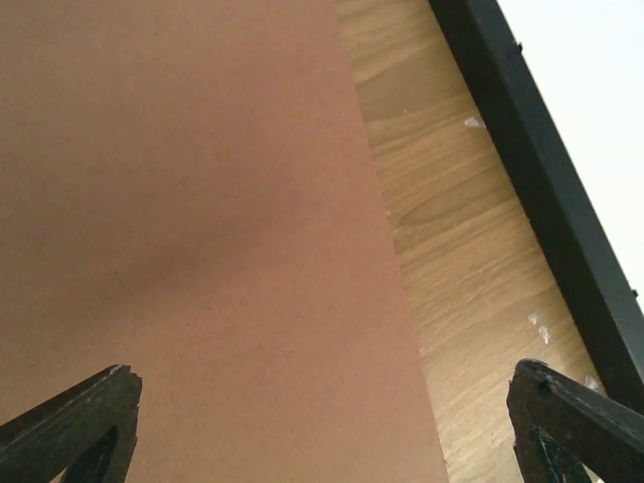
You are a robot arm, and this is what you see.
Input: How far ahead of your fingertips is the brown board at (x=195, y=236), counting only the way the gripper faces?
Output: 9.7 cm
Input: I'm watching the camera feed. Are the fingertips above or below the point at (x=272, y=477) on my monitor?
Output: above
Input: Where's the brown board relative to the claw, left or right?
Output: left
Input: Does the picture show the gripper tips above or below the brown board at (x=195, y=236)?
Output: below
